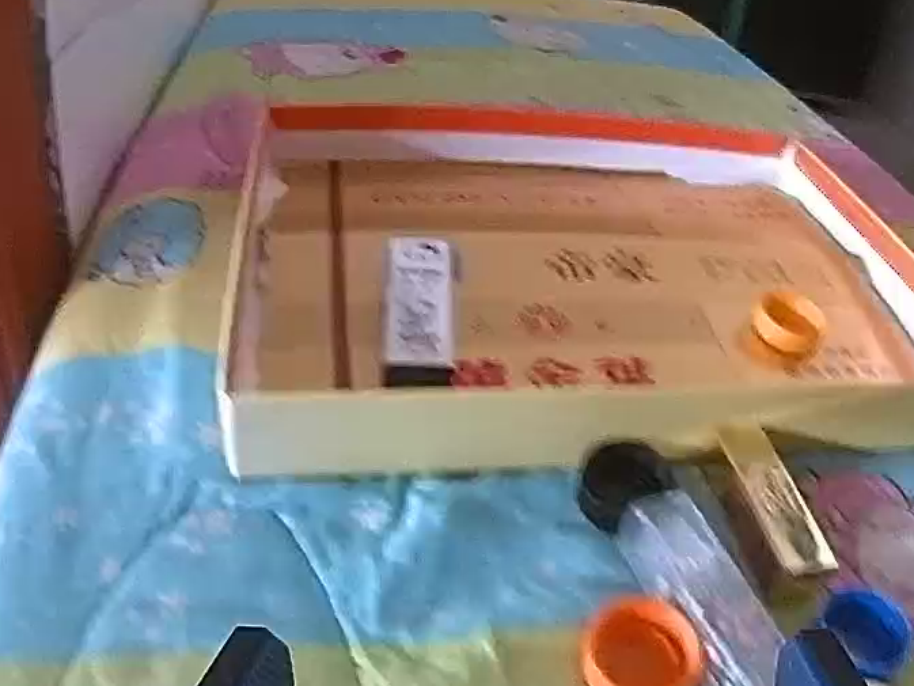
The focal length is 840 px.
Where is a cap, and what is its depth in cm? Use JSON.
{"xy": [619, 472], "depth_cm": 25.6}
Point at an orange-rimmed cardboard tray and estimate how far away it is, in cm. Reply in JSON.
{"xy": [619, 250], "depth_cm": 37.1}
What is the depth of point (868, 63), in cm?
235.8
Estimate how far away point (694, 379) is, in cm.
31.7
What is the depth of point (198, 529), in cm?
22.8
